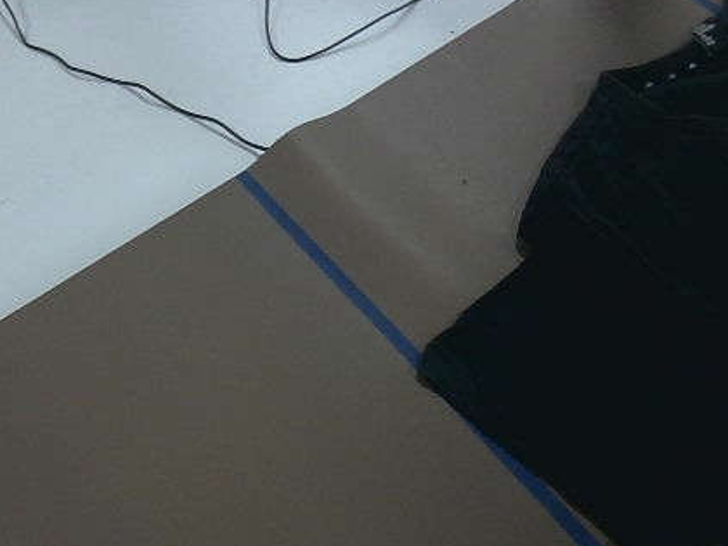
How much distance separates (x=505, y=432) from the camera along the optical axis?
486 millimetres

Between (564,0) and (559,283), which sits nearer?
(559,283)

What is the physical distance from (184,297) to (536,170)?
0.880 feet

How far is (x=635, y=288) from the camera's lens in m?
0.526

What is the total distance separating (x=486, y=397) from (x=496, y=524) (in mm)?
77

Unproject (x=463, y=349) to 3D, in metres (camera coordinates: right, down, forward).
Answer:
(0.063, 0.049, 0.516)

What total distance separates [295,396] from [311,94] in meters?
0.382

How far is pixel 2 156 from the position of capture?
759 millimetres

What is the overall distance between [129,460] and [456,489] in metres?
0.198

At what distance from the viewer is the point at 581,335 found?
51.7cm

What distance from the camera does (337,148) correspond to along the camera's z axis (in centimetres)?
61.1

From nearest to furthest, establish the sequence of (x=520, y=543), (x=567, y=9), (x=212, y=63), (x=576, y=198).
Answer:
(x=520, y=543)
(x=576, y=198)
(x=567, y=9)
(x=212, y=63)

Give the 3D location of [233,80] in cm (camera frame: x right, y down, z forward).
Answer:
(-13.1, -19.2, 80.3)

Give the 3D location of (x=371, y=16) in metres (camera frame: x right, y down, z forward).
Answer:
(0.008, -0.268, 0.848)

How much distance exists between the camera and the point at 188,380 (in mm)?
513

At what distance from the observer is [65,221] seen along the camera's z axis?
2.345 ft

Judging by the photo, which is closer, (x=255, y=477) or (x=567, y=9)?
(x=255, y=477)

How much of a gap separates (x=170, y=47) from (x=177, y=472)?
20.04 inches

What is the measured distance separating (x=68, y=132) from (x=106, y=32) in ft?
0.470

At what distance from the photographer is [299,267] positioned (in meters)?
0.556

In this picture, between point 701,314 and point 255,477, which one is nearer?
point 255,477

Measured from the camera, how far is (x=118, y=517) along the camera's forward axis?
0.466 metres

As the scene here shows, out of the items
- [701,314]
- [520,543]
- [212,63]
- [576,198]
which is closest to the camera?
[520,543]
